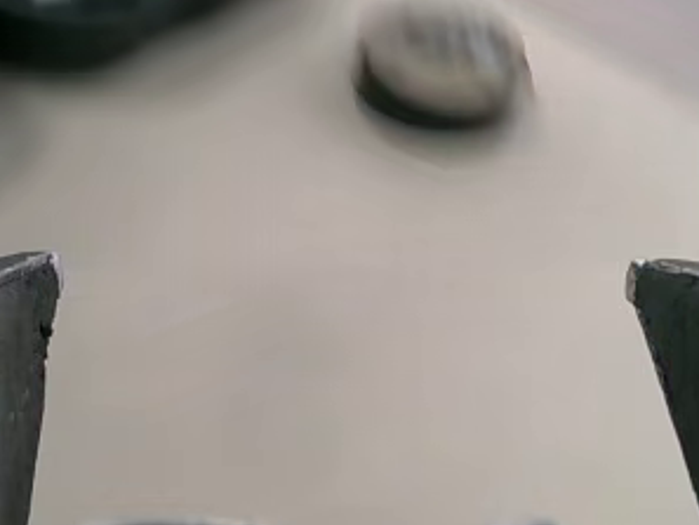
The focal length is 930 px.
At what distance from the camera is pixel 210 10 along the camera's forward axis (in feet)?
0.944

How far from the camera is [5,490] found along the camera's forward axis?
0.079 m

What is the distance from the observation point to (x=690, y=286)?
94mm

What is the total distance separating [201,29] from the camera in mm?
281

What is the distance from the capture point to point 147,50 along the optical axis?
0.268 metres

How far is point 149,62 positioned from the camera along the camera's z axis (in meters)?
0.265

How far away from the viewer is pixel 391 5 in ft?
1.006
